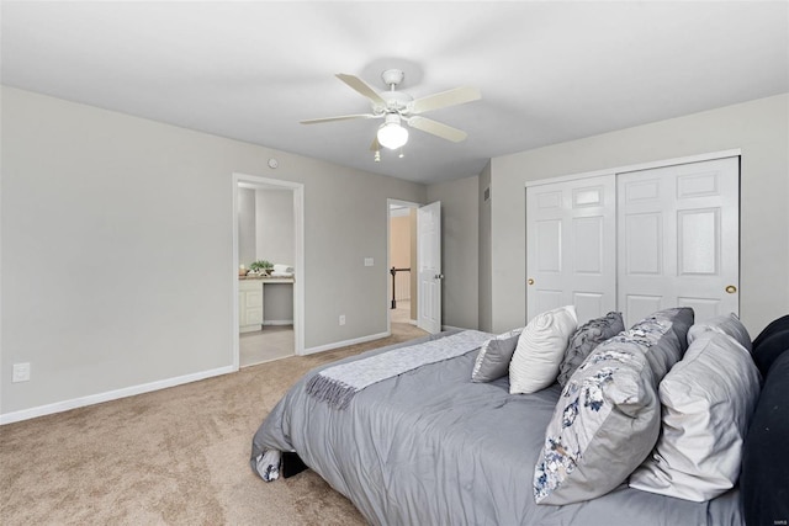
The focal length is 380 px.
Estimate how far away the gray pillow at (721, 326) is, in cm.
158.3
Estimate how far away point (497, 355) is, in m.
1.761
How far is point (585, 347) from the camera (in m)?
1.585
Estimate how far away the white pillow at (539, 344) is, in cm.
161.3
